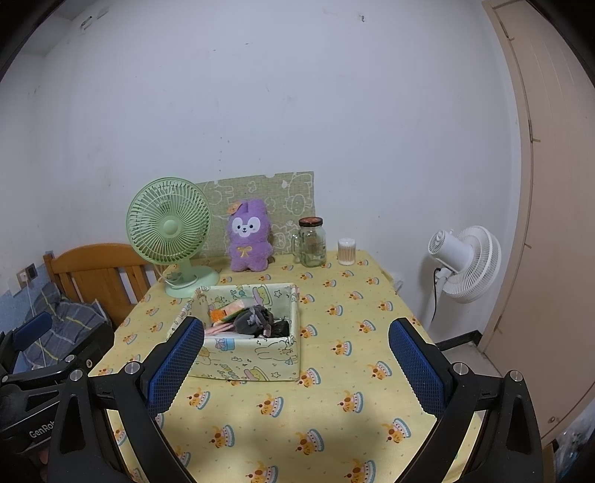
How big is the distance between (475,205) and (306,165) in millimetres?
754

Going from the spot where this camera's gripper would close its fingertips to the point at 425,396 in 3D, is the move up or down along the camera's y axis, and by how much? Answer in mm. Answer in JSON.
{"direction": "down", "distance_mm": 18}

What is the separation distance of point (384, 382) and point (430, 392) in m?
0.293

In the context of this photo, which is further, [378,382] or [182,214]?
[182,214]

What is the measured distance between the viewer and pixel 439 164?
69.7 cm

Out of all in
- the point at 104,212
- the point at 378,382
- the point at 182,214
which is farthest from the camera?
the point at 104,212

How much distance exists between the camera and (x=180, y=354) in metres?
0.082

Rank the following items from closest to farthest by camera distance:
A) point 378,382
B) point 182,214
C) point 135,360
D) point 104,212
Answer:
point 378,382 → point 135,360 → point 182,214 → point 104,212

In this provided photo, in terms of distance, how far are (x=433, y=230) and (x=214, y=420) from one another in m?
0.924

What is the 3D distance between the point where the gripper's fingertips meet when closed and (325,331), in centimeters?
32.7

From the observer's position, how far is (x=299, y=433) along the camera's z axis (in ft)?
0.774

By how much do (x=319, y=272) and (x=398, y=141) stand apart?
52.6cm

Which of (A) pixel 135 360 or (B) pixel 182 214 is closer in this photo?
(A) pixel 135 360

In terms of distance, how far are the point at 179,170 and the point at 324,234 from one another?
1.750 ft

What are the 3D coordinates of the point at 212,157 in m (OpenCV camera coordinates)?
(-0.274, -0.317, 0.668)

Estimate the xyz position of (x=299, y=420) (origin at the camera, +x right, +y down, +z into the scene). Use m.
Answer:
(0.005, 0.230, 0.256)

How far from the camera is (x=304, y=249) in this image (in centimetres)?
69.0

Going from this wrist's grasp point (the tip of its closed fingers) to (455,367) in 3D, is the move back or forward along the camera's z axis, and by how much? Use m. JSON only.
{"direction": "back", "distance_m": 0.066}

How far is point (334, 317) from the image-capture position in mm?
467

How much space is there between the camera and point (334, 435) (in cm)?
22.8

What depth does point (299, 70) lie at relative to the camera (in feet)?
1.858

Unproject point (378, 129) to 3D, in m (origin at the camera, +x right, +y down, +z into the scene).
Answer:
(0.279, -0.421, 0.652)

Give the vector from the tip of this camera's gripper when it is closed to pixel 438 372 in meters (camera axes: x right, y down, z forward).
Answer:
(0.051, 0.006, -0.066)

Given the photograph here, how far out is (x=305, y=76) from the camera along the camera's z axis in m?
0.576

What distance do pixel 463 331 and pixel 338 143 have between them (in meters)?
1.276

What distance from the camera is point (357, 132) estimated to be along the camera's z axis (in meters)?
0.657

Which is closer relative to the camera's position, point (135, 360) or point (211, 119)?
point (135, 360)
